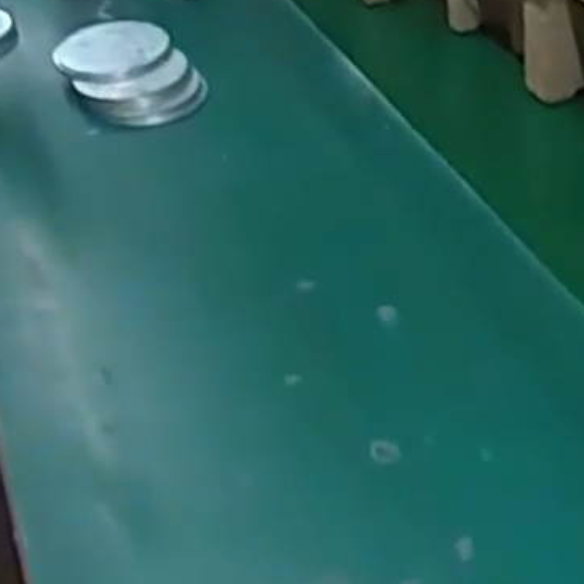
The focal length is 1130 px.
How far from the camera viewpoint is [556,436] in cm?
60.6

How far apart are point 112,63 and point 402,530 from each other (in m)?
0.507

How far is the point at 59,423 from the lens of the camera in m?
0.634

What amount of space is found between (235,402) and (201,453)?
0.041 m

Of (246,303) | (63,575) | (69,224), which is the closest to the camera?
(63,575)

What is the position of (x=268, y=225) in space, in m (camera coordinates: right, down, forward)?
(-0.016, -0.046, 0.781)

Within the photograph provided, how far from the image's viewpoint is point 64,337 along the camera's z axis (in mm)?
703

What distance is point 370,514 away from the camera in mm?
582

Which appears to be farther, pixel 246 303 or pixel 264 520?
pixel 246 303

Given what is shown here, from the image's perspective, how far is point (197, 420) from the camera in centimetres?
64.0

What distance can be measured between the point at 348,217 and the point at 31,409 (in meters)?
0.256

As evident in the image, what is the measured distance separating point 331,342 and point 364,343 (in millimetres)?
20

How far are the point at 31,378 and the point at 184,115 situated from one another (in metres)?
0.304

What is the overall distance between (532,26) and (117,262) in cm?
36.0

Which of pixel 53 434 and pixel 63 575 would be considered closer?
pixel 63 575

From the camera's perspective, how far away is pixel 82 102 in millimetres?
911

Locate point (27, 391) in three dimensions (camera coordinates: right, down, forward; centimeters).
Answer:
(-15.4, 5.8, 65.9)

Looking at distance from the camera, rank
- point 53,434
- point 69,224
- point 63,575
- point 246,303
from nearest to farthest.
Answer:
point 63,575
point 53,434
point 246,303
point 69,224

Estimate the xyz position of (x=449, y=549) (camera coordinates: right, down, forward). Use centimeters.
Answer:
(7.5, 12.3, 56.1)

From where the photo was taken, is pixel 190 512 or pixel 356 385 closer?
pixel 190 512

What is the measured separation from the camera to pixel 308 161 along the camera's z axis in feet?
2.743

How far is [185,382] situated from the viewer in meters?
0.669

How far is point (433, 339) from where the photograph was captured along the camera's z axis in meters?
0.675
